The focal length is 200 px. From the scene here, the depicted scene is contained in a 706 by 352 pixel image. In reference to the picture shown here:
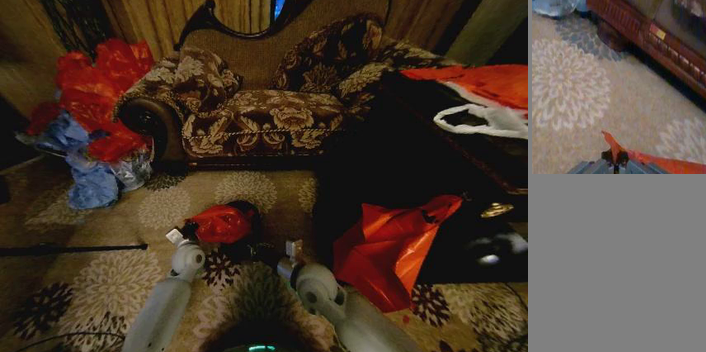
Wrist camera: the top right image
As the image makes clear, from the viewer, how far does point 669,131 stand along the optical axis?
2.130 ft

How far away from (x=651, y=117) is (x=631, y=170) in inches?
20.06

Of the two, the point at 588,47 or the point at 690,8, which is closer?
the point at 690,8

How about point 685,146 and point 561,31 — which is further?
point 561,31

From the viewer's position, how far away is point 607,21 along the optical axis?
2.519 feet

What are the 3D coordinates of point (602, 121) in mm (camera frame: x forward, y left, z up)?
(574, 49, -74)

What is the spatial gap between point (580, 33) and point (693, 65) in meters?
0.440

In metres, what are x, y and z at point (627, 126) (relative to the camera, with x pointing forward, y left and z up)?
(0.598, -0.024, -0.088)

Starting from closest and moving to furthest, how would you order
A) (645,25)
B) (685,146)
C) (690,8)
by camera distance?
(690,8) < (685,146) < (645,25)

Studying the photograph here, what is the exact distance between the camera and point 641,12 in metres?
0.706

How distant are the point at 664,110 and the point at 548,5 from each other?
1.739ft

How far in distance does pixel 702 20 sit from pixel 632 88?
277 millimetres

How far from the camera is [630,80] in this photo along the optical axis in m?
0.737

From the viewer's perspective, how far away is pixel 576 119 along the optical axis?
544 mm

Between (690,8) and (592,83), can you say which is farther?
(592,83)

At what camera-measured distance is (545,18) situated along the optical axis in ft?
2.611

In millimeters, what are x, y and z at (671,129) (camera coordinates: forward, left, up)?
(658, -169, -103)

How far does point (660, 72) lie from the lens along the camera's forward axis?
843mm

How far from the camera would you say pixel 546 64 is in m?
0.632

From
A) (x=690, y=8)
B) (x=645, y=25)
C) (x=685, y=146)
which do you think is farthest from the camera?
(x=645, y=25)

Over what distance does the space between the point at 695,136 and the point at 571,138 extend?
412 millimetres

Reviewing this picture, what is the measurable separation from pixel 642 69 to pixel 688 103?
199 millimetres

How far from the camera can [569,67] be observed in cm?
66.6
